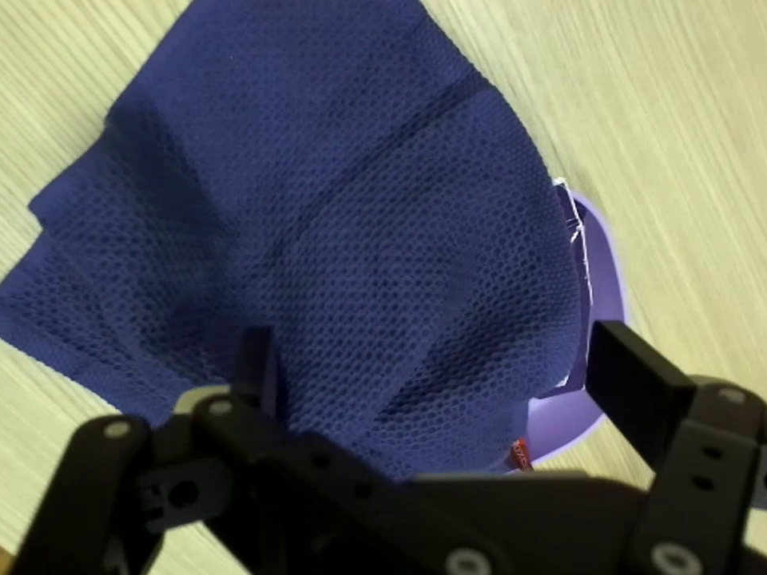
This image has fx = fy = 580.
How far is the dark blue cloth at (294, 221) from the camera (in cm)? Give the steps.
Physical size ≈ 26.1 cm
Edges: (110, 110), (558, 380)
Size in the image = √((558 - 110)² + (380 - 110)²) = 523 px
Depth = focal length · physical size / size in the image = 580 · 26.1 / 523 = 28.9 cm
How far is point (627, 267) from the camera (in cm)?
35.8
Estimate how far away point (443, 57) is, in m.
0.283
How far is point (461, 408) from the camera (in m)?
0.298
